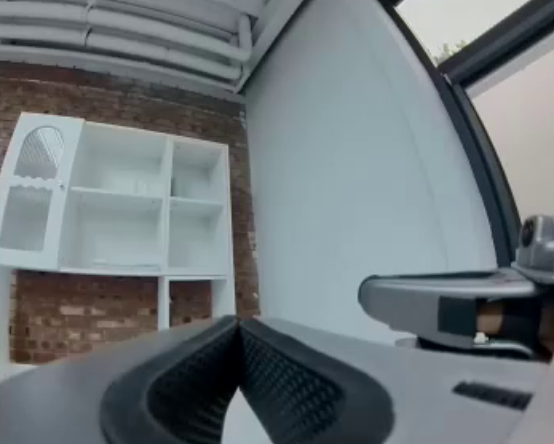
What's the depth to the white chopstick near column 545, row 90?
The camera can't see the white chopstick from here.
Find a hutch and give the pixel.
column 112, row 221
